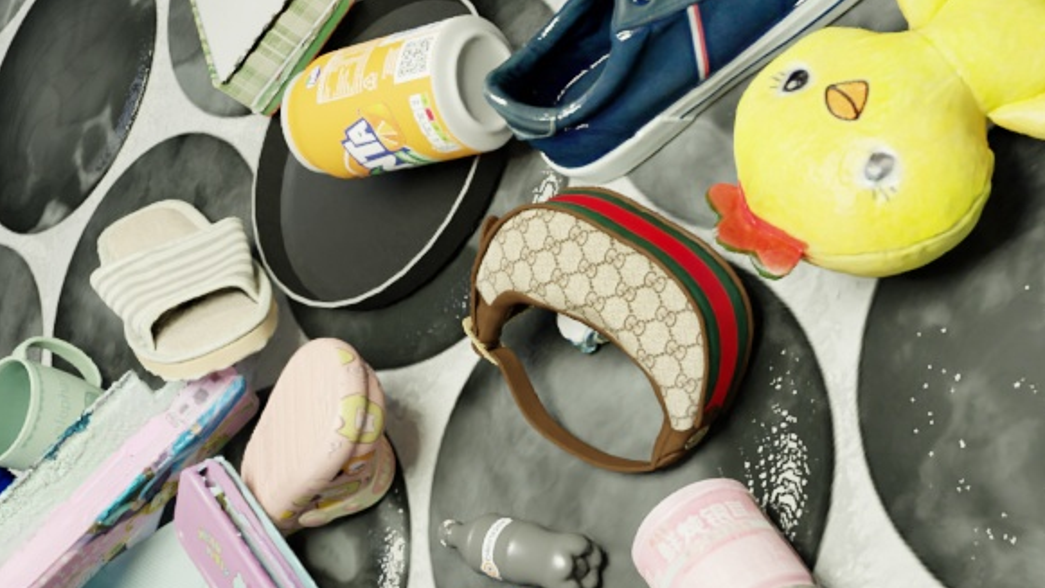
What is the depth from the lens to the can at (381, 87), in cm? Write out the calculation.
Opposite edges: (280, 115), (509, 56)
Real size parallel to the image plane ≈ 14.3 cm
Apparent size = √((509 − 280)² + (115 − 56)²) = 236 px
Focal length ≈ 1650 px
Distance from the camera = focal length × real size / apparent size = 1650 × 14.3 / 236 = 100.0 cm
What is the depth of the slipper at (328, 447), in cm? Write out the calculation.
Opposite edges: (316, 339), (316, 527)
Real size parallel to the image plane ≈ 11.8 cm
Apparent size = 527 − 339 = 188 px
Distance from the camera = focal length × real size / apparent size = 1650 × 11.8 / 188 = 103.6 cm
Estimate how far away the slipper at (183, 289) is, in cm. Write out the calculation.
Opposite edges: (146, 206), (222, 369)
Real size parallel to the image plane ≈ 12.7 cm
Apparent size = √((222 − 146)² + (369 − 206)²) = 180 px
Distance from the camera = focal length × real size / apparent size = 1650 × 12.7 / 180 = 116.4 cm
